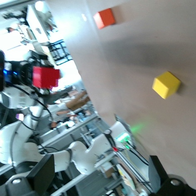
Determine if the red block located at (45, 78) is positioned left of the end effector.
yes
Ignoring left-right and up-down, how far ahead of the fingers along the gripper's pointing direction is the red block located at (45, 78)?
about 25.7 centimeters
